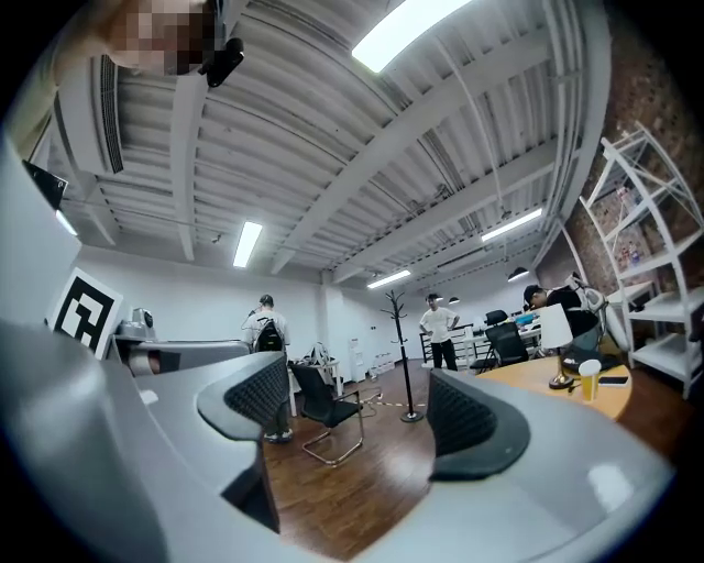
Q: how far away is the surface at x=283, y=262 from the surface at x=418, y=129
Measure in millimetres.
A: 2851 millimetres
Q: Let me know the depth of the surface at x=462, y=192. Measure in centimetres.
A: 208.0 centimetres
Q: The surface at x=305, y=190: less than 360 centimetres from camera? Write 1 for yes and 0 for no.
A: 1
